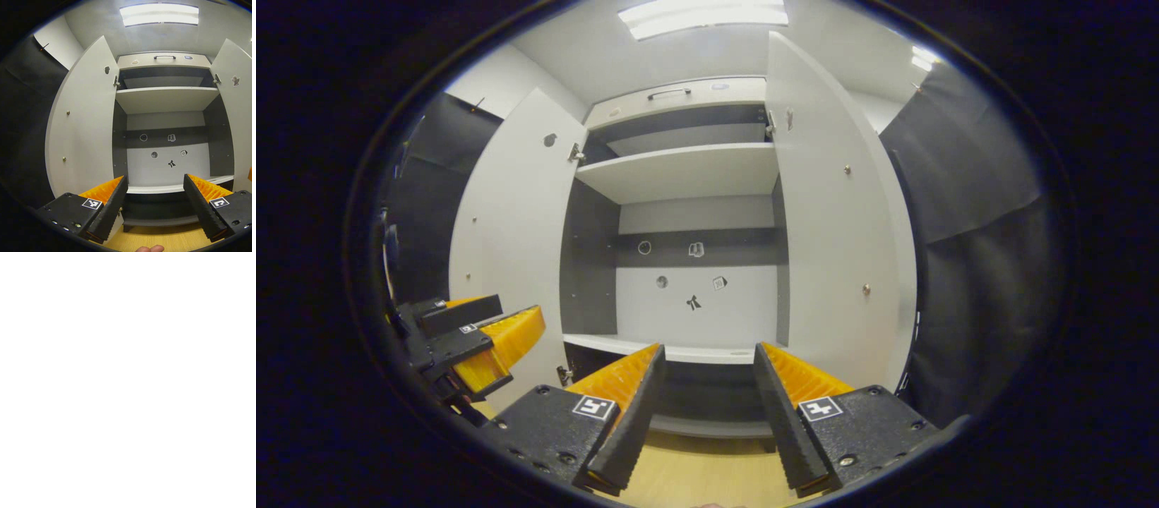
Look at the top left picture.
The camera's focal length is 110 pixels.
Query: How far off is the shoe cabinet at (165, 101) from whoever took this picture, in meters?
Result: 0.454 m
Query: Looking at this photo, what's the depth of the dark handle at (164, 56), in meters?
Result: 0.412 m
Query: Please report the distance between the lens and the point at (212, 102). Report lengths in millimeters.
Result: 393 mm
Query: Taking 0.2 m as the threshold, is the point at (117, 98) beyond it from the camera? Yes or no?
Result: Yes
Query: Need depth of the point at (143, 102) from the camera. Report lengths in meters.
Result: 0.488 m
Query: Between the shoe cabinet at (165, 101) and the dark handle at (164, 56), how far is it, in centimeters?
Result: 25.5 cm
